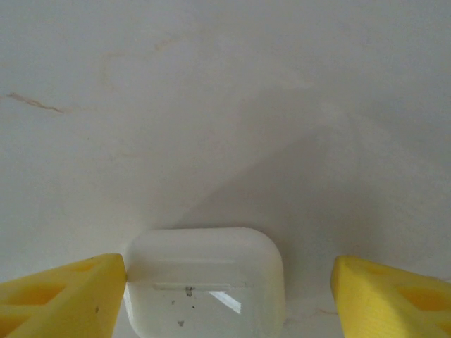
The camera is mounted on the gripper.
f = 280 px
Input: Please estimate the fingertips' distance from the white charging case at column 205, row 285. Use centimetres.
Output: 1.0 centimetres
